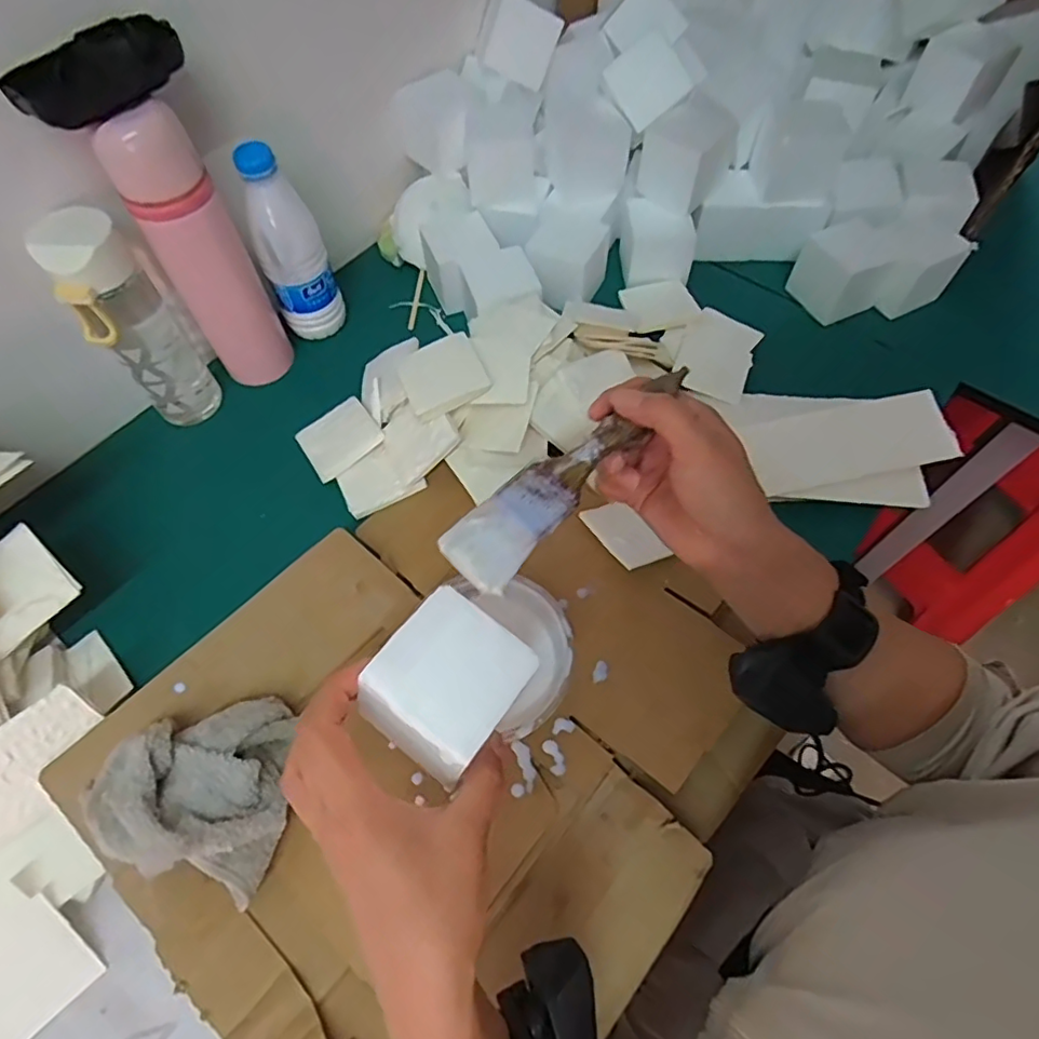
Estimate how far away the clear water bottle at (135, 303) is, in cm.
51.6
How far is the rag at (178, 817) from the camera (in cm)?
38.0
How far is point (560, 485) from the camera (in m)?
0.33
